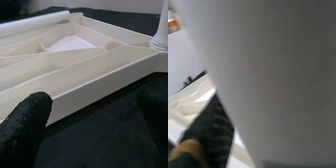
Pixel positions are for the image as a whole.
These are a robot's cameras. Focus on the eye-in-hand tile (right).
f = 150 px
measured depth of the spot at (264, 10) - 4.1 centimeters
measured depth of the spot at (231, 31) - 4.7 centimeters
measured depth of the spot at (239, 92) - 5.8 centimeters
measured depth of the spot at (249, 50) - 4.7 centimeters
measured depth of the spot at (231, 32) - 4.7 centimeters
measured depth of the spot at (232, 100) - 6.1 centimeters
